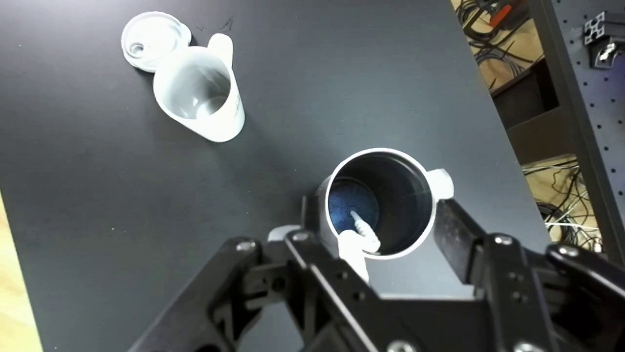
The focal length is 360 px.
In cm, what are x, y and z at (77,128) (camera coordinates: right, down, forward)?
(-33.0, -6.9, 50.0)

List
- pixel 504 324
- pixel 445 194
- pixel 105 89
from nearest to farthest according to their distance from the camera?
1. pixel 504 324
2. pixel 445 194
3. pixel 105 89

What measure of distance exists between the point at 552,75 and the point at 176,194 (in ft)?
1.96

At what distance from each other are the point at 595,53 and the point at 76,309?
2.670 ft

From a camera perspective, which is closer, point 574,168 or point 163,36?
point 163,36

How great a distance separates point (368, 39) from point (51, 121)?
0.47 meters

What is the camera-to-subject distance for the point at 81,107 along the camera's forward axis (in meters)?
0.50

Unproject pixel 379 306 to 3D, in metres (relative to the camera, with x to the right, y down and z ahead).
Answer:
(0.015, 0.030, 0.083)

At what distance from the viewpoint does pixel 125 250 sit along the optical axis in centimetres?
48.5

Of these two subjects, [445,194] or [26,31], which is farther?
[26,31]

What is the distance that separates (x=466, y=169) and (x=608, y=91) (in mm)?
242

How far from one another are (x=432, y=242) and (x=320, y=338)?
0.45m

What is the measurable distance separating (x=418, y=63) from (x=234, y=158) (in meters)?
0.30

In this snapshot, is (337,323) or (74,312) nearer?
(337,323)

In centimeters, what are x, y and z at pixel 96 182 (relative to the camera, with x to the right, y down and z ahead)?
(-29.9, 0.6, 49.3)

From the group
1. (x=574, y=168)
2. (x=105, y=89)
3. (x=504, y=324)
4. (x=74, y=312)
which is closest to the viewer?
(x=504, y=324)

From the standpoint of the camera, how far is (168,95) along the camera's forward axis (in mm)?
402

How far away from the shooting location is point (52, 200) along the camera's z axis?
48.9cm

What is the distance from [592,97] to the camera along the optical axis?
0.52 m

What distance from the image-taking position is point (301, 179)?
0.50 metres

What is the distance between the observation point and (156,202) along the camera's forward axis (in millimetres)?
493

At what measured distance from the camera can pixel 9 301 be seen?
1.18m

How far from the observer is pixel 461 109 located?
52.4 centimetres
